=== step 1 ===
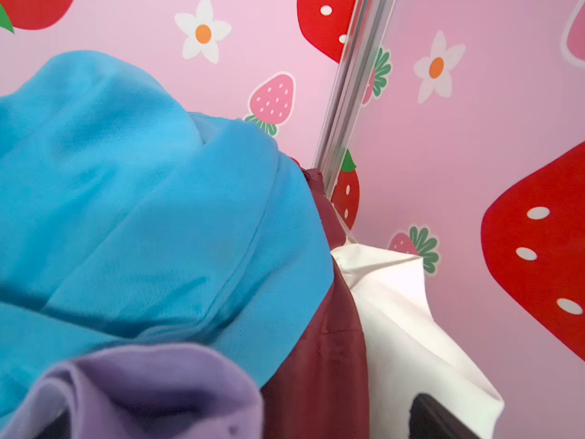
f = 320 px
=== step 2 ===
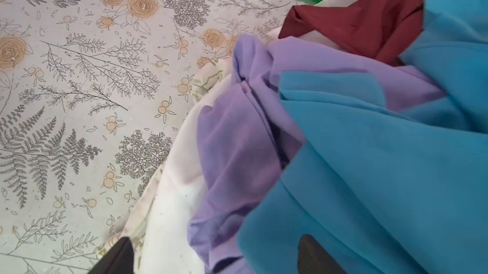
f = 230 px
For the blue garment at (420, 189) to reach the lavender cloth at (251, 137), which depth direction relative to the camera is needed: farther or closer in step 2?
Farther
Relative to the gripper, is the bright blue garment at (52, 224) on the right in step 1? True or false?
False
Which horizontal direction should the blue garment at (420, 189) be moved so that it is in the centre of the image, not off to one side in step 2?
Left
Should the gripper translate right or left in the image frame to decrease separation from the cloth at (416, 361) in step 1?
Right
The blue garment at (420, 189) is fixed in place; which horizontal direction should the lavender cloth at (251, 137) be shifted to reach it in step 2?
Right
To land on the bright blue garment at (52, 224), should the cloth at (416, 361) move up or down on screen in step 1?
Up
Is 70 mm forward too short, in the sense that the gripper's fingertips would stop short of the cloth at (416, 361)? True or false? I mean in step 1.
False
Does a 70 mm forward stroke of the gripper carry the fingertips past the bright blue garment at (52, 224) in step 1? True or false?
True
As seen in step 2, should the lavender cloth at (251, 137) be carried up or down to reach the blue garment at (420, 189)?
Down
